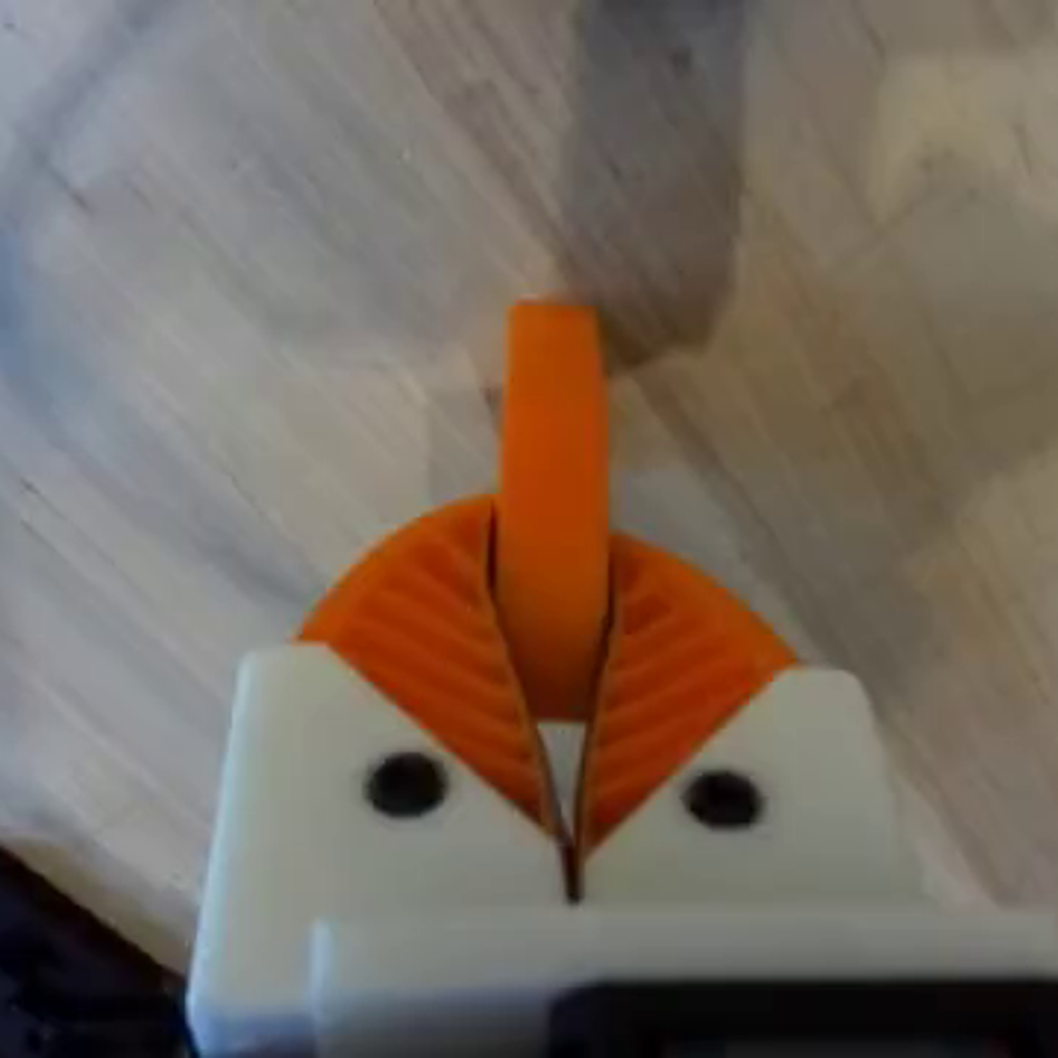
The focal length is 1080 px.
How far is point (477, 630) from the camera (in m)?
0.17
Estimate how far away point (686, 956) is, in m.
0.11
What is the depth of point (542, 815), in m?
0.14
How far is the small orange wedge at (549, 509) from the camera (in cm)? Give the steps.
Real size ≈ 2.0 cm
Opposite edges: (495, 509), (609, 509)
Size in pixels = 609 - 495 = 114 px
Distance from the camera = focal length × real size / size in pixels = 1080 × 2.0 / 114 = 18.9 cm
